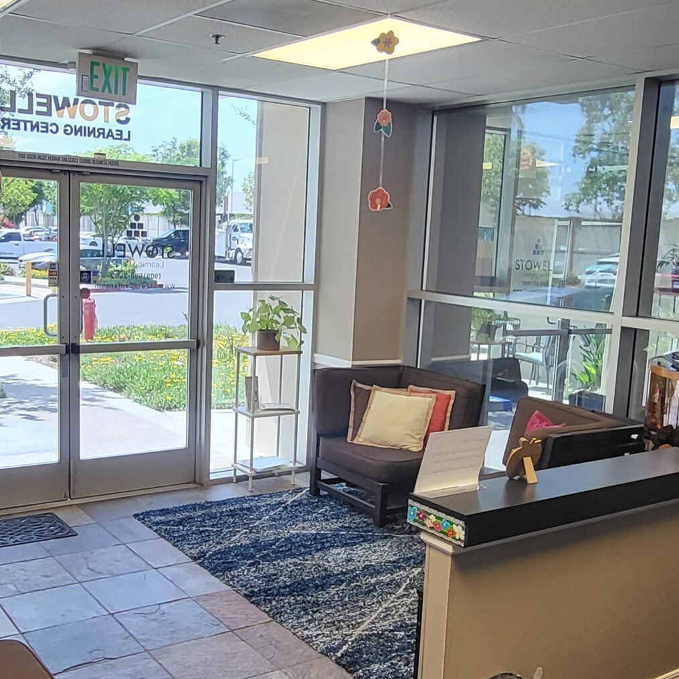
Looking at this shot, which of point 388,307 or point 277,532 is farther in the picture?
point 388,307

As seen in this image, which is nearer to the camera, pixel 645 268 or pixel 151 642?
pixel 151 642

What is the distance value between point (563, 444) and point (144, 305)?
122 inches

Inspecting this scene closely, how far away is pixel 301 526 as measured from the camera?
5.20 m

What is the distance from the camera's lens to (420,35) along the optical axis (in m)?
4.10

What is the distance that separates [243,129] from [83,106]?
3.63 ft

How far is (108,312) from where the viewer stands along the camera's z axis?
5.54 m

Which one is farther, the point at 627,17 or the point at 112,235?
the point at 112,235

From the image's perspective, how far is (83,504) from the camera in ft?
18.0

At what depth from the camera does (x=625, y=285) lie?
194 inches

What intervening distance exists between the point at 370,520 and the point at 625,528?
93.4 inches

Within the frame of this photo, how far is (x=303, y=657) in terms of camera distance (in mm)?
3619

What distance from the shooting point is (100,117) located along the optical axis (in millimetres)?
5377

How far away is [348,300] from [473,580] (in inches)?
141

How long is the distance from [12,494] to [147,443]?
36.4 inches

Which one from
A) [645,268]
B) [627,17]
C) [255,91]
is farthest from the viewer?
[255,91]

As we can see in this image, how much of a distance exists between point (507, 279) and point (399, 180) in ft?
3.56

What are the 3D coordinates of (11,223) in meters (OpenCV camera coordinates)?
(-1.91, -0.67, 5.14)

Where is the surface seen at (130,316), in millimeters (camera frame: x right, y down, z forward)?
(-1345, -143, 5644)

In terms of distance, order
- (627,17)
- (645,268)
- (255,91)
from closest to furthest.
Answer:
(627,17) < (645,268) < (255,91)

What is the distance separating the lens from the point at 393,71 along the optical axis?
493cm

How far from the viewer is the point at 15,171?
5115mm

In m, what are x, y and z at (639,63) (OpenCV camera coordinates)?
(1.48, -1.36, 4.45)
